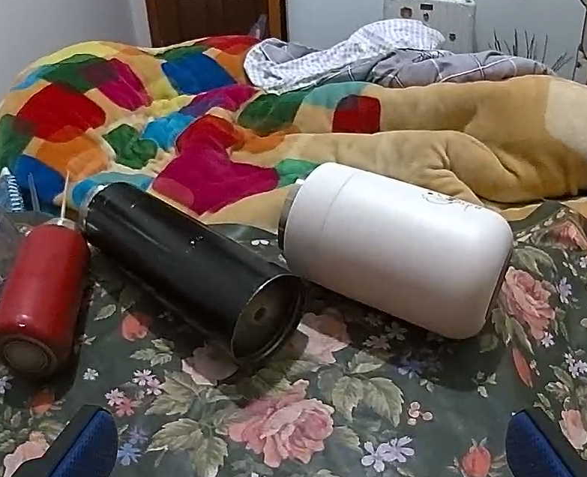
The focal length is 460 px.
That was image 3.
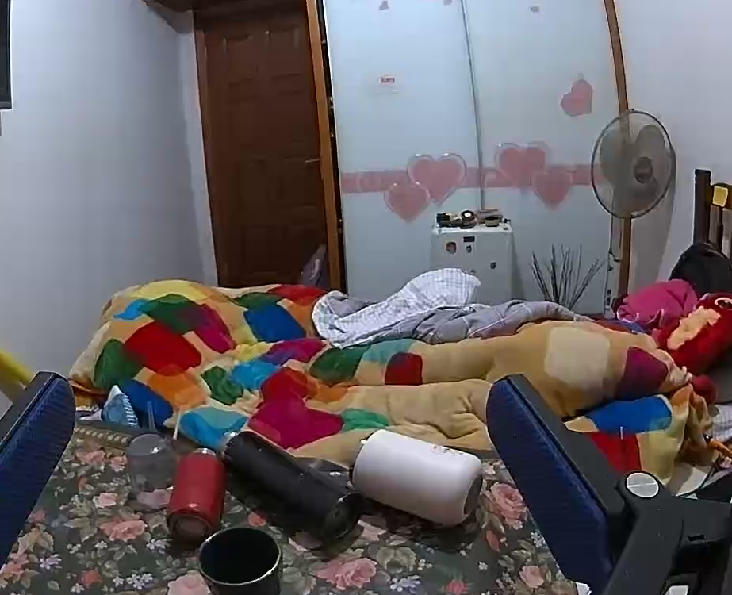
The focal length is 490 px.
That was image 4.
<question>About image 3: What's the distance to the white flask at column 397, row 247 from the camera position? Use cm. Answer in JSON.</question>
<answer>{"value_cm": 25.9}</answer>
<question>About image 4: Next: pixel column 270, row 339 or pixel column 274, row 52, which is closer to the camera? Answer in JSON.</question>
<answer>{"value": "pixel column 270, row 339"}</answer>
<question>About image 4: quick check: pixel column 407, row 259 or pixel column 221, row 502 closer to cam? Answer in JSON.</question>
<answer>{"value": "pixel column 221, row 502"}</answer>
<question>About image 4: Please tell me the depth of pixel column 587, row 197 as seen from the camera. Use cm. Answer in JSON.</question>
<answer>{"value_cm": 224.7}</answer>
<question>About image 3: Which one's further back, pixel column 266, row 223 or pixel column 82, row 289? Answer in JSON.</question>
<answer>{"value": "pixel column 266, row 223"}</answer>
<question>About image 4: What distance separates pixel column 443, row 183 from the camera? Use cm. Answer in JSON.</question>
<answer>{"value_cm": 232.8}</answer>
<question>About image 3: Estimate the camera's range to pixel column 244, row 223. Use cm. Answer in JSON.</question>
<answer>{"value_cm": 53.1}</answer>
